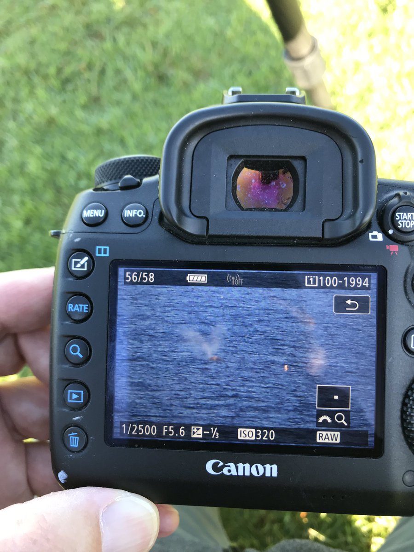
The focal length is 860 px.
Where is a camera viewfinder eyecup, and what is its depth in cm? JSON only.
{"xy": [275, 140], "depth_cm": 22.1}
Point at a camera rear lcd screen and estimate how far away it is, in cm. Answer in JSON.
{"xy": [246, 358], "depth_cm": 22.0}
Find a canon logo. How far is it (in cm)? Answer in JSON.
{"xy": [241, 469], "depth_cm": 22.1}
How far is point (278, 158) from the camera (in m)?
0.221
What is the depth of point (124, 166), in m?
0.241
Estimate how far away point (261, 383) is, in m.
0.220
